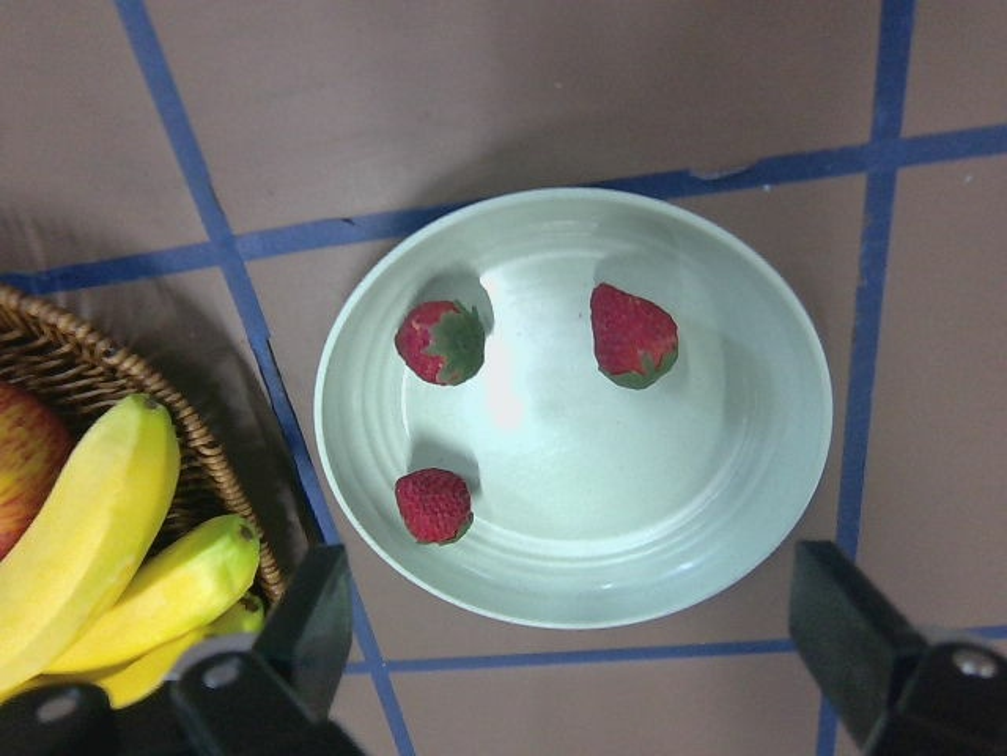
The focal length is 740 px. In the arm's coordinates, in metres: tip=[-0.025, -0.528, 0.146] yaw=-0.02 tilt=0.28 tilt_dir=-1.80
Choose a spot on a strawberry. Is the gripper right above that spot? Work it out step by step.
Strawberry: pixel (634, 331)
Spot straight below the gripper: (574, 314)
Error right in the picture ≈ 0.021 m
Error up in the picture ≈ 0.004 m
Picture right, in the arm's axes = (cos(yaw), sin(yaw)) = (cos(-0.02), sin(-0.02)) = (1.000, -0.020)
Picture up, in the arm's axes = (-sin(yaw), cos(yaw)) = (0.020, 1.000)
Move = error right × picture right + error up × picture up = 0.021 × (1.000, -0.020) + 0.004 × (0.020, 1.000) = (0.021, 0.004) m
New position = tip + move = (-0.025, -0.528) + (0.021, 0.004) = (-0.004, -0.524) m
Distance to move = √(0.021² + 0.004²) = 0.021 m
Lined up (within 0.02 m)? 0.021 ≥ 0.02, so no
